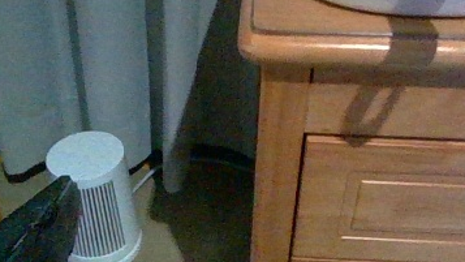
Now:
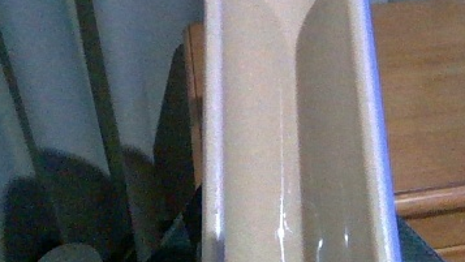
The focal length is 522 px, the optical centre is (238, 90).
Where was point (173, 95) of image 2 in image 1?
[225, 5]
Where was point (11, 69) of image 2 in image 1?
out of view
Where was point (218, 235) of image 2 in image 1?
moved
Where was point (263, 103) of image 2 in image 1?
moved
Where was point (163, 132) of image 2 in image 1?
[208, 43]
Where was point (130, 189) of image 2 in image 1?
[164, 95]
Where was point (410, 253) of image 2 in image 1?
on the gripper
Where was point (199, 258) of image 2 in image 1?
on the gripper
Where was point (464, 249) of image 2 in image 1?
out of view
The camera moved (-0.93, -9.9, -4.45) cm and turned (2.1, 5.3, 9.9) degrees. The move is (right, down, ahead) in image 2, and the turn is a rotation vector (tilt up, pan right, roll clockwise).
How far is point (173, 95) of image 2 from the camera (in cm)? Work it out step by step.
Same point in image 1: (225, 5)
Lens distortion: small
With the camera's turn undone = (225, 5) rotated by (-2.1, -5.3, -9.9) degrees = (164, 32)
Disparity in y = 32 - 95 = -63 px
Pixels from centre = 32 - 90 = -58 px
Depth = (focal length * move down - pixels from centre * move ahead) / disparity = (522 * (-9.9) - (-58) * (-4.45)) / (-63) = (-5167.8 - 258.1) / (-63) = -5425.9 / (-63) = 86.1 cm
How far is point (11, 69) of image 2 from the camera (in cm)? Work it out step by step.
Same point in image 1: out of view, so can't triangulate
Depth by eye ≈ 80.5 cm
